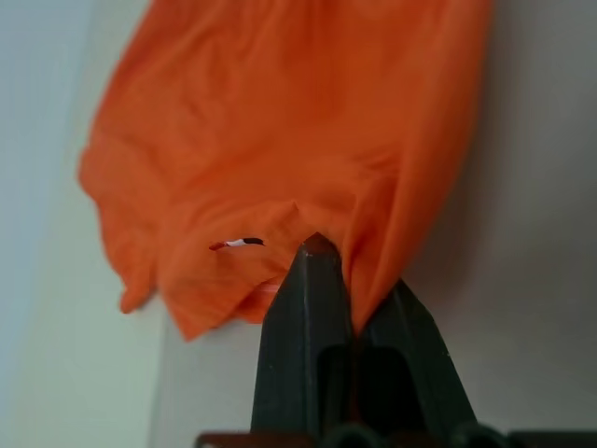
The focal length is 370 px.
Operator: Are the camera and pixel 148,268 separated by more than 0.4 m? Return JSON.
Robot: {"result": false}
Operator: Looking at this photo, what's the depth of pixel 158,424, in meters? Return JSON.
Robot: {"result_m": 0.265}
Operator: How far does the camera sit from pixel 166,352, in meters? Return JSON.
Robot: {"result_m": 0.279}
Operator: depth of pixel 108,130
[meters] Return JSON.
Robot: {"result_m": 0.289}
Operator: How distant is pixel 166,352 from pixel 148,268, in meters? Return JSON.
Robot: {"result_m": 0.069}
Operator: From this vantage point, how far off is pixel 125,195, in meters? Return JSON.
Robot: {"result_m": 0.273}
